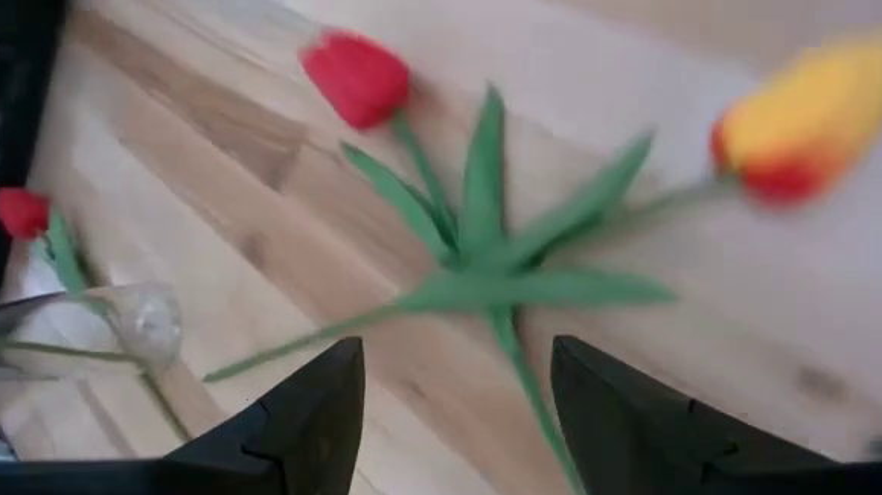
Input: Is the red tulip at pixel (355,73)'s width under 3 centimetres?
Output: no
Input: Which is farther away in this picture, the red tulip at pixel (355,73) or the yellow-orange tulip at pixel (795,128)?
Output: the red tulip
